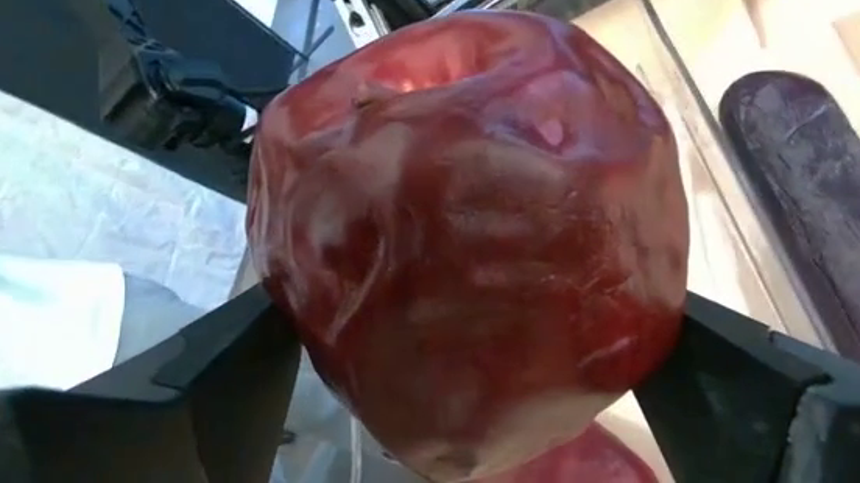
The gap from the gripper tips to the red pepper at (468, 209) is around 1.7 inches.
